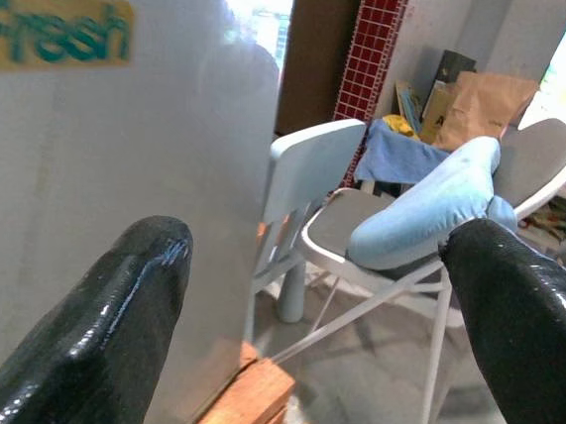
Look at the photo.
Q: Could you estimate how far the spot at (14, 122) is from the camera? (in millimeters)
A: 261 millimeters
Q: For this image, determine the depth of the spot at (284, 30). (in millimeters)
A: 495 millimeters
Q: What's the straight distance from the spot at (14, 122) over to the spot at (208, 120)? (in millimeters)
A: 196 millimeters
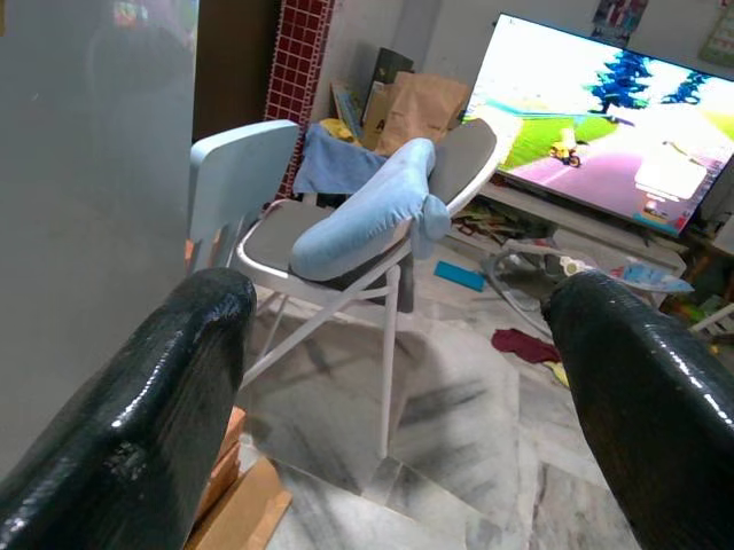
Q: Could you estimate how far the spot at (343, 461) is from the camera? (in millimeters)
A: 1030 millimeters
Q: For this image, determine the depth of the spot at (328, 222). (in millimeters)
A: 841 millimeters
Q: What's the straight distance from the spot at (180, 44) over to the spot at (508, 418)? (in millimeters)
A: 1200 millimeters
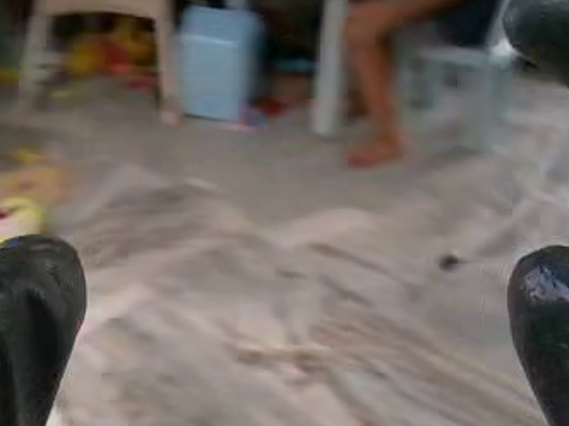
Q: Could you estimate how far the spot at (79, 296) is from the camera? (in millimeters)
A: 104 millimeters
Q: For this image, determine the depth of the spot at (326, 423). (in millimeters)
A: 1113 millimeters
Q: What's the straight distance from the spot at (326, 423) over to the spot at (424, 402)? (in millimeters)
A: 172 millimeters
